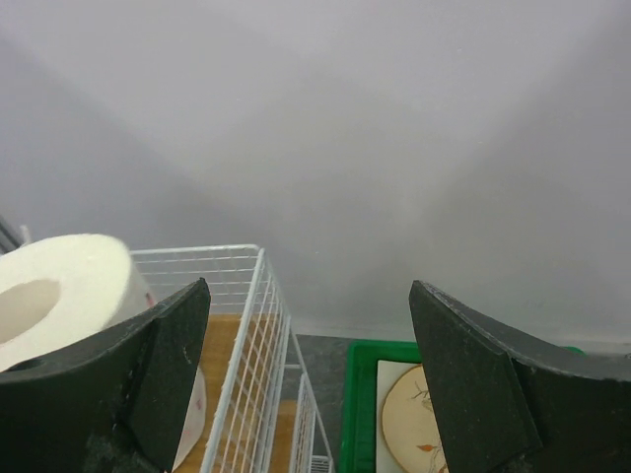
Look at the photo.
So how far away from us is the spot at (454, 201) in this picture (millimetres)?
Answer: around 536 mm
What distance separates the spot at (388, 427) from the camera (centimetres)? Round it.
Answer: around 58 cm
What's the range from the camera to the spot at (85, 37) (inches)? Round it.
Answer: around 19 in
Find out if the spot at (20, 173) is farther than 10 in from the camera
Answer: yes
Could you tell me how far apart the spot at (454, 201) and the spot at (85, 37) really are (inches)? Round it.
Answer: around 21 in
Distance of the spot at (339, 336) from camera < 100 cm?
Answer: yes
